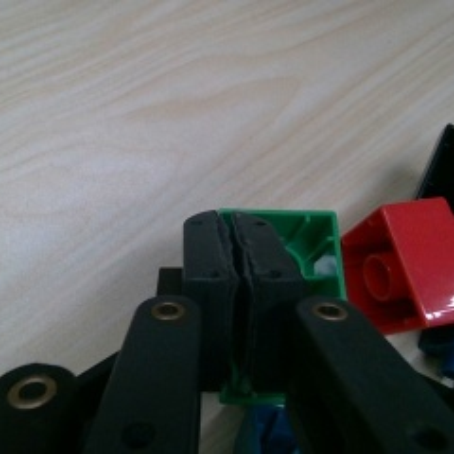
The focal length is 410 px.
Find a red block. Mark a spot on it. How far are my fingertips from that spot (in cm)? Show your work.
Where the fingertips would meet: pixel (223, 254), depth ≈ 11.4 cm
Red block: pixel (417, 263), depth ≈ 10.1 cm
Forward = object depth - fingertip depth = 10.1 - 11.4 = -1.3 cm
Right of the fingertips ≈ 4.7 cm
Down from the fingertips ≈ 0.2 cm
Distance = sqrt(forward^2 + right^2 + down^2) = sqrt((-1.3)^2 + 4.7^2 + 0.2^2) = 4.9 cm
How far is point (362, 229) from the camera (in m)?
0.114
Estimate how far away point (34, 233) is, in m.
0.128
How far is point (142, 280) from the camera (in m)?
0.125
